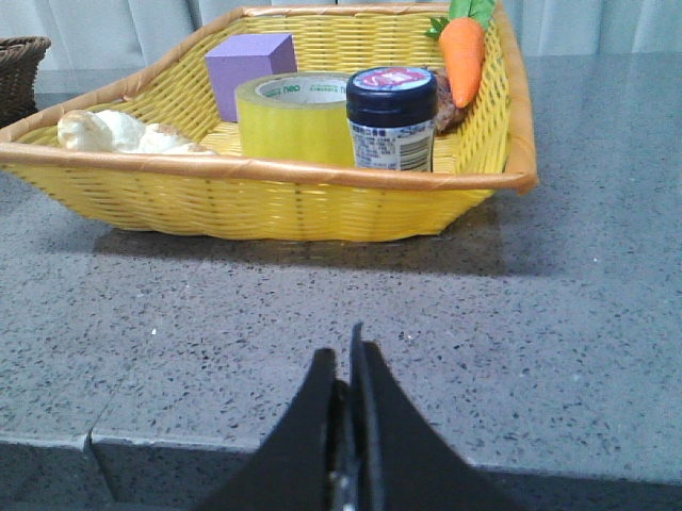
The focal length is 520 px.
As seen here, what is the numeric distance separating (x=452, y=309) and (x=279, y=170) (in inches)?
4.05

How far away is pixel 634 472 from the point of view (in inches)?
6.71

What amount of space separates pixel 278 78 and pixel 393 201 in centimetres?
20.6

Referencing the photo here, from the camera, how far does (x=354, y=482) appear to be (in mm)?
105

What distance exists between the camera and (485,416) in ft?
0.630

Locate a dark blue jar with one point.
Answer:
(391, 118)

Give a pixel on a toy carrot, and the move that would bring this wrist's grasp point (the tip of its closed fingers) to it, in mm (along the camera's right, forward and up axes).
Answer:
[464,55], offset (100, 312, 184)

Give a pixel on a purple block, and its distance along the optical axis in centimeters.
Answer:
(247, 66), 44.2 centimeters

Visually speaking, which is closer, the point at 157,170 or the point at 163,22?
the point at 157,170

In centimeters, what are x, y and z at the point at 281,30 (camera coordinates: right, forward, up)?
(-6.0, 56.9, 23.0)

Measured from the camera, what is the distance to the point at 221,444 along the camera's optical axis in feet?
0.619

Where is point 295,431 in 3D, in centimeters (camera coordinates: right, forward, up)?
(-0.6, 8.0, -2.9)

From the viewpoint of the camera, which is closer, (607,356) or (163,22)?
(607,356)

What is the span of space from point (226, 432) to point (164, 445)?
22 millimetres

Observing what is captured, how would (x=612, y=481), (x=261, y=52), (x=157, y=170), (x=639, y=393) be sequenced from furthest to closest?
(x=261, y=52)
(x=157, y=170)
(x=639, y=393)
(x=612, y=481)

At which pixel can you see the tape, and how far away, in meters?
(293,118), 0.329 meters

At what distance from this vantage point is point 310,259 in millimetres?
288

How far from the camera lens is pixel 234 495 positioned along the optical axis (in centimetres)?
6.5

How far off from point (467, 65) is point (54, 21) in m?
0.623

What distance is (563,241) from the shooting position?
291 millimetres

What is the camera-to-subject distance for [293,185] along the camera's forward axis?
0.250m
